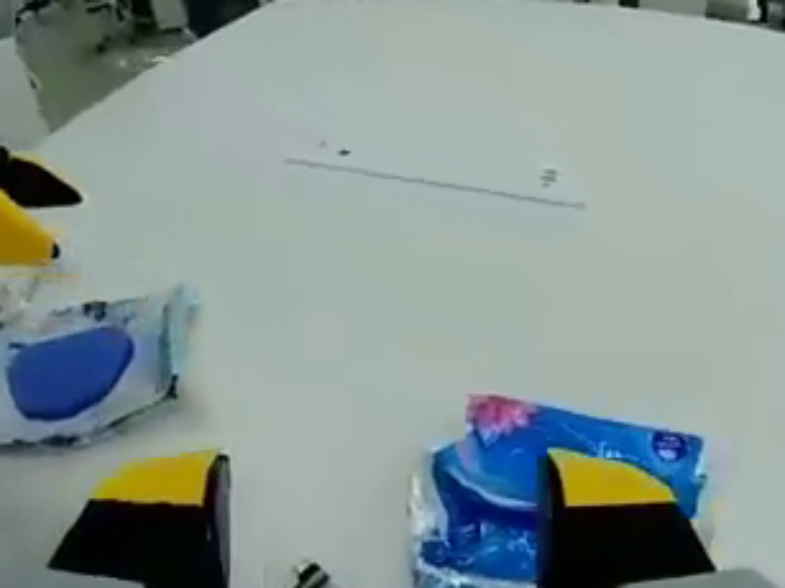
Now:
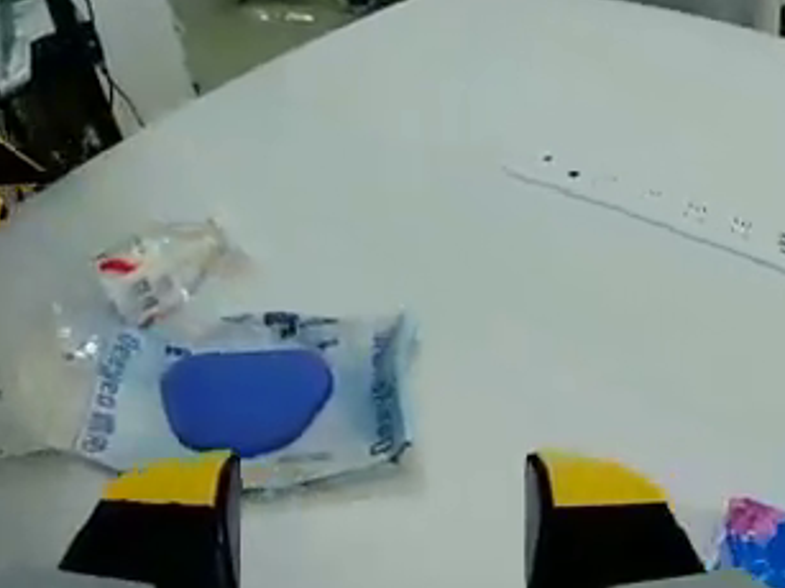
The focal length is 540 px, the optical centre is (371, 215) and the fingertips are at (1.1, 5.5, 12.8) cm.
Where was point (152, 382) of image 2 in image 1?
[0, 373]
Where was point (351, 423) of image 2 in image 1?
[145, 374]
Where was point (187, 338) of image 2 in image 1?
[25, 334]
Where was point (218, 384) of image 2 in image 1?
[49, 365]
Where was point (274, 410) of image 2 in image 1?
[90, 376]
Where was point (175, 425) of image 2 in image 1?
[19, 403]
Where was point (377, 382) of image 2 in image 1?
[161, 340]
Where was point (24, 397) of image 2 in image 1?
out of view
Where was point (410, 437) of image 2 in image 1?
[177, 372]
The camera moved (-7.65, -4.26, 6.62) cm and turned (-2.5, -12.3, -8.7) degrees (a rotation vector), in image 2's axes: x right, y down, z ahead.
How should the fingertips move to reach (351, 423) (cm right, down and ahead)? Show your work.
In image 1: (145, 374)
Lens distortion: significant, but it mostly cancels in the depth
Corrected for the turn = (145, 374) rotated by (2.5, 12.3, 8.7) degrees = (255, 314)
Parallax in y = 314 - 423 = -109 px
Pixels from centre = 314 - 215 = 99 px
Depth = (focal length * move down - pixels from centre * move ahead) / parallax = (540 * (-4.26) - 99 * 6.62) / (-109) = (-2300.4 - 655.38) / (-109) = -2955.78 / (-109) = 27.1 cm
Right of the camera: about -1.1 cm
Down from the camera: about 11.1 cm
From the fingertips = (right, down, depth) - fingertips = (-1.1, 11.1, 27.1) - (1.1, 5.5, 12.8) = (-2.2, 5.6, 14.3) cm
Would the fingertips close on that exact spot? no
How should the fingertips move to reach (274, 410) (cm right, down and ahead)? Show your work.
In image 1: (90, 376)
Lens distortion: significant, but it mostly cancels in the depth
Corrected for the turn = (90, 376) rotated by (2.5, 12.3, 8.7) degrees = (209, 307)
Parallax in y = 307 - 410 = -103 px
Pixels from centre = 307 - 215 = 92 px
Depth = (focal length * move down - pixels from centre * move ahead) / parallax = (540 * (-4.26) - 92 * 6.62) / (-103) = (-2300.4 - 609.04) / (-103) = -2909.44 / (-103) = 28.2 cm
Right of the camera: about -5.4 cm
Down from the camera: about 10.9 cm
From the fingertips = (right, down, depth) - fingertips = (-5.4, 10.9, 28.2) - (1.1, 5.5, 12.8) = (-6.5, 5.4, 15.4) cm
Would the fingertips close on that exact spot? no
